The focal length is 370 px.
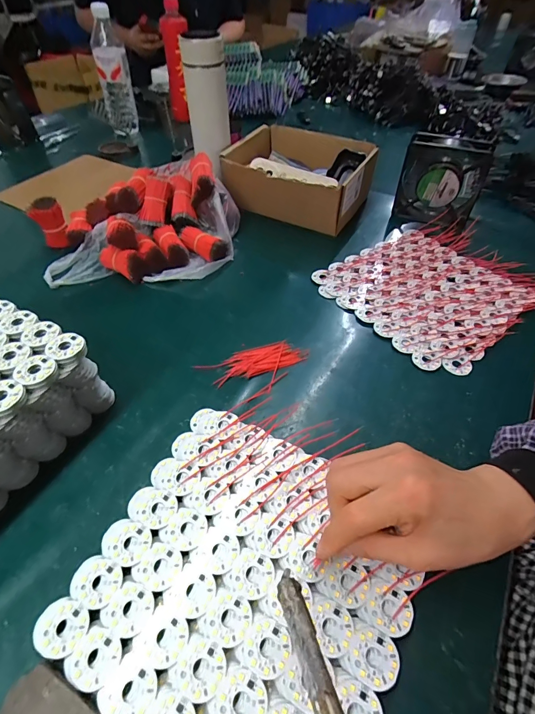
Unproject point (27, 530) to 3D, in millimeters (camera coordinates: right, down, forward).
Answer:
(-197, 142, 301)

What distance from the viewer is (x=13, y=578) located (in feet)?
0.910

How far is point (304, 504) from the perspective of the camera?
0.302 m

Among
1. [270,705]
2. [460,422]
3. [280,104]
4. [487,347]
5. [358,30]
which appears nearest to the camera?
[270,705]

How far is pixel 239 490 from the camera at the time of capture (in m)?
0.311

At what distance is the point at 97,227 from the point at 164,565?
469 mm

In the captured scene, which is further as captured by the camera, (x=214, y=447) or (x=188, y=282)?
(x=188, y=282)

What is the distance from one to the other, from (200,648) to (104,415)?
22.5 centimetres

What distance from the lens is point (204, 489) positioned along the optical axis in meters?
0.312

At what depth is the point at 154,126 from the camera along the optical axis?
873mm

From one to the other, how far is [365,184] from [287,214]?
15.2 centimetres

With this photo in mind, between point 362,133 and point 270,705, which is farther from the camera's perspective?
point 362,133

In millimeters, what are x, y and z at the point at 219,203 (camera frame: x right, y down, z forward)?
(-73, -232, 555)

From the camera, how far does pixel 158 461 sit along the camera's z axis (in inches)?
13.50

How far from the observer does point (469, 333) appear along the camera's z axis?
436mm

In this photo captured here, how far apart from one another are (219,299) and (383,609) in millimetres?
381

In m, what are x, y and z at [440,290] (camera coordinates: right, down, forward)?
(0.229, -0.088, 0.487)

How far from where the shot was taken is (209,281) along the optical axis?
1.707 feet

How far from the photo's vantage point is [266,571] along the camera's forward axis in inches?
10.67

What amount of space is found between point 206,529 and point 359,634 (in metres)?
0.129

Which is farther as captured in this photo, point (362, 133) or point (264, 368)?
point (362, 133)

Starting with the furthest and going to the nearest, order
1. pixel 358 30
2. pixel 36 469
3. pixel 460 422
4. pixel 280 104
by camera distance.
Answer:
pixel 358 30 → pixel 280 104 → pixel 460 422 → pixel 36 469

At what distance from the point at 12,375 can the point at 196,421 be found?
161 millimetres
